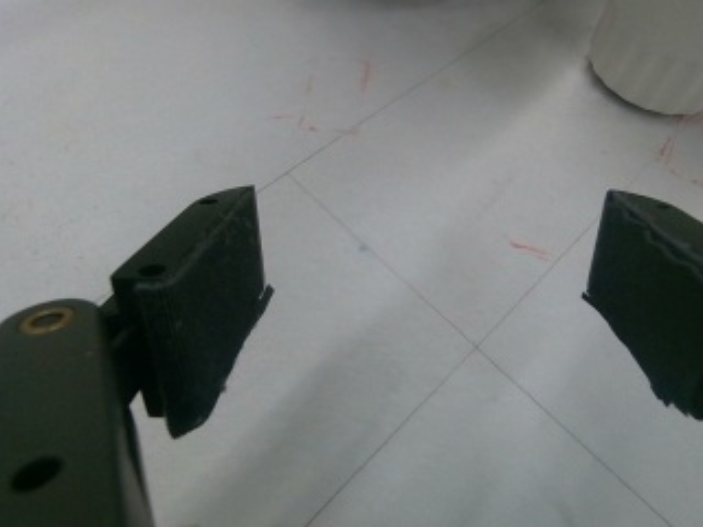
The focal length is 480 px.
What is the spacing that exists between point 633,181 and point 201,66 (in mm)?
183

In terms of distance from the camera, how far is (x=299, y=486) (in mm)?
128

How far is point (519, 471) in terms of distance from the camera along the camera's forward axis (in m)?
0.128

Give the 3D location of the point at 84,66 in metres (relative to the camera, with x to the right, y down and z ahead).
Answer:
(-0.110, -0.082, 0.208)

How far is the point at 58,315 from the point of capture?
0.257 feet

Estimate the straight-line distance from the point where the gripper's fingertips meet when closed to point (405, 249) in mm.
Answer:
57

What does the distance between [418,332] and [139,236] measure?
0.098 m

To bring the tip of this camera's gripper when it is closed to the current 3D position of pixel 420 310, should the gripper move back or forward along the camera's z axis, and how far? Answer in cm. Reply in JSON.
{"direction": "forward", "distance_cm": 4.6}

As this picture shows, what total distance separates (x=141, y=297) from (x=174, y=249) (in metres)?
0.012

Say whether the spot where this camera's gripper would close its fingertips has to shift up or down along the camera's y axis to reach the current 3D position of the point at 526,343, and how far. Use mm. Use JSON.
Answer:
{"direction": "down", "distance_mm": 30}

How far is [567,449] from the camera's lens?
0.130 m

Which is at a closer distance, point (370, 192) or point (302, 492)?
point (302, 492)

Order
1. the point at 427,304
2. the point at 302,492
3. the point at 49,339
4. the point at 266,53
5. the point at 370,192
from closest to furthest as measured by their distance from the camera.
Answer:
the point at 49,339 → the point at 302,492 → the point at 427,304 → the point at 370,192 → the point at 266,53

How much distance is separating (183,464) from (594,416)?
11.7 centimetres

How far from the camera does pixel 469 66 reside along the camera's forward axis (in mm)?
207

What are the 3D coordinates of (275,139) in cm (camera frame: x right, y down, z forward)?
(-2.9, -4.8, 18.7)

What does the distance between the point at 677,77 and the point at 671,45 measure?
14mm

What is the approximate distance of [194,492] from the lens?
128 millimetres

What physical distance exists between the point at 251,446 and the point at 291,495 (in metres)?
0.017

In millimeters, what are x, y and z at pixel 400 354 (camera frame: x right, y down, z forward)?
(15, 28, 145)

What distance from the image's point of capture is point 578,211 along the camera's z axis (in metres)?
0.170

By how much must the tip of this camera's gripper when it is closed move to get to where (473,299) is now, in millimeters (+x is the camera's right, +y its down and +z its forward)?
(25, 16, 47)

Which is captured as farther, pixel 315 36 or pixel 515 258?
pixel 315 36

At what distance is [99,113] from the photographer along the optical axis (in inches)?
7.66

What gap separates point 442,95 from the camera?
199 millimetres

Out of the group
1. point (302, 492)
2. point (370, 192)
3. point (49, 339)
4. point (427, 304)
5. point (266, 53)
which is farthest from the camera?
point (266, 53)

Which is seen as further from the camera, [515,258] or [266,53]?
[266,53]
